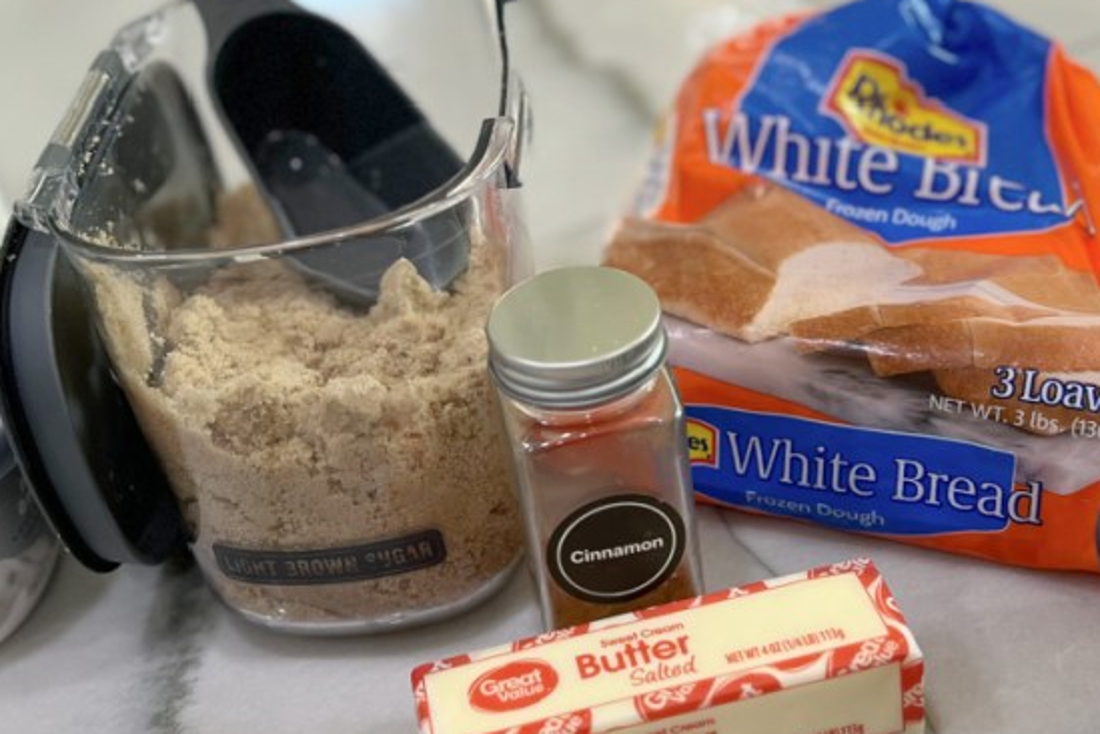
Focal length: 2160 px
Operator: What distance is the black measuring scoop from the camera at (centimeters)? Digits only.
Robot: 65.4
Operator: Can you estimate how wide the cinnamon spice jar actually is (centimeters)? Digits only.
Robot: 4.3
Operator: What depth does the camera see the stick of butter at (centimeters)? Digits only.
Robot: 52.3
